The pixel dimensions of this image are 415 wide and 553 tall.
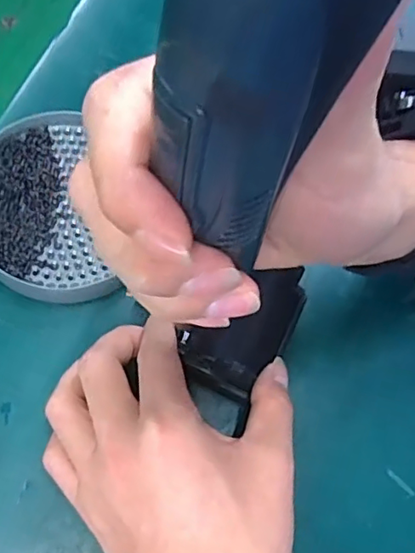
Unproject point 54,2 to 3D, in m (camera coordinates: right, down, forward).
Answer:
(-0.114, -0.196, 0.430)

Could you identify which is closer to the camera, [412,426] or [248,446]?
[248,446]

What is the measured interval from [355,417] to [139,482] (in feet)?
0.47

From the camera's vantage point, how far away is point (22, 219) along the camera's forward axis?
12.60 inches

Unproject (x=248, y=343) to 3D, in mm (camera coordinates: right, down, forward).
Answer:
(20, 37, 300)

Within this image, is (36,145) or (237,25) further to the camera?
(36,145)

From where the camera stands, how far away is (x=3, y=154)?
331 mm

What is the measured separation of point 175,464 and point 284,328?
105 mm

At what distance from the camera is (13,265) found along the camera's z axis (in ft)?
1.01

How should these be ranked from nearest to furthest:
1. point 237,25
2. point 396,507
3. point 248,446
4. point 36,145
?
1. point 237,25
2. point 248,446
3. point 396,507
4. point 36,145

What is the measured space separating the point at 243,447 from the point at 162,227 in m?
0.14

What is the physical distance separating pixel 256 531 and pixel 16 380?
0.15 m

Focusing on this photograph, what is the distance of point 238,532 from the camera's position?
21.9cm

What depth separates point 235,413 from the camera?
30.8 cm

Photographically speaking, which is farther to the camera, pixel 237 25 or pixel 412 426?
pixel 412 426

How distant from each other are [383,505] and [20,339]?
0.21 m

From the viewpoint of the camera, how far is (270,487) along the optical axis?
23.4 centimetres

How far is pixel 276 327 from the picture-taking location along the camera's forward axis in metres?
0.30

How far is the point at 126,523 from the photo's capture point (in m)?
0.23

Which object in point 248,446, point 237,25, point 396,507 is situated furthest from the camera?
point 396,507

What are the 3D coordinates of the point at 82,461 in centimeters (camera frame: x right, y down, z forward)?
(-5.8, 8.7, 25.0)

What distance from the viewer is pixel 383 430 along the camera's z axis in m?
0.32

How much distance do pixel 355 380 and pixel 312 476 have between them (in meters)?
0.06
